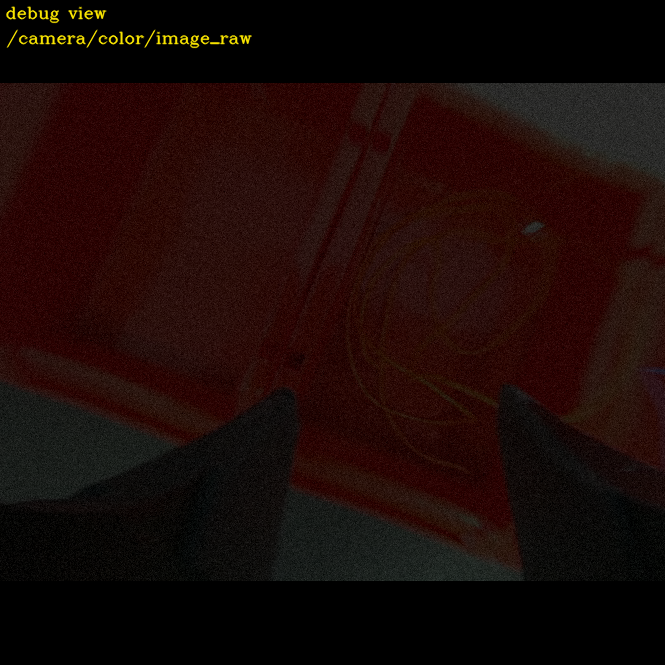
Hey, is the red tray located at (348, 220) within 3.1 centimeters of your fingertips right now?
no
